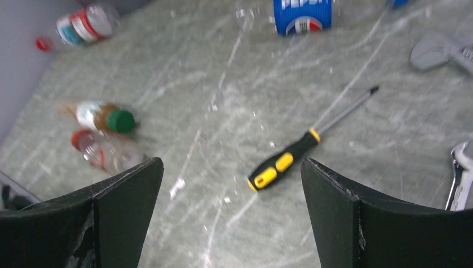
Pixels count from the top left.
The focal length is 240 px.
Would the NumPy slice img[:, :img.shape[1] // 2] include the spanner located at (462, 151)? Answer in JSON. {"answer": "no"}
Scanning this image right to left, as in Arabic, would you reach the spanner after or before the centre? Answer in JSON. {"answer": "before"}
